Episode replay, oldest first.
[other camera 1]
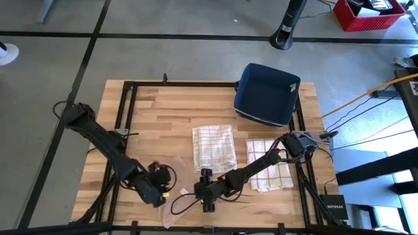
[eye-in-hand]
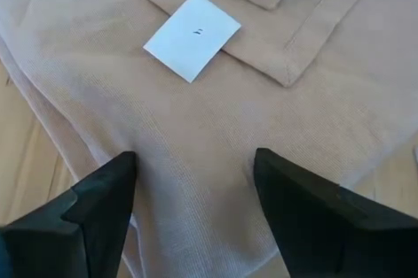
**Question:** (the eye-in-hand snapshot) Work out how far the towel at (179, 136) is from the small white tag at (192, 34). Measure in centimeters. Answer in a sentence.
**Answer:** The distance of the towel at (179, 136) from the small white tag at (192, 34) is about 4.3 cm.

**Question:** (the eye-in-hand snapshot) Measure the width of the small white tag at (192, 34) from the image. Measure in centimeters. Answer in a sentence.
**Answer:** The true width of the small white tag at (192, 34) is 3.4 cm.

